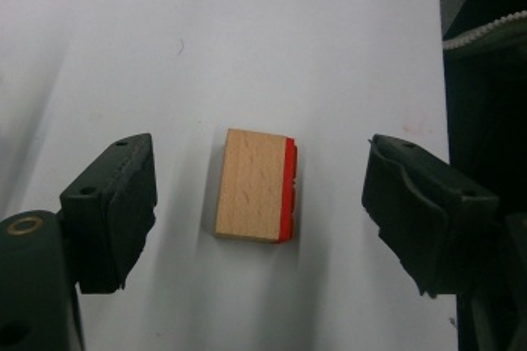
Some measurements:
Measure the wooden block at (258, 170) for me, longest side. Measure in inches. 1.4
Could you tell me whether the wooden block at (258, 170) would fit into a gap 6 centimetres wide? yes
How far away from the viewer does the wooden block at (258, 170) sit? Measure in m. 0.110
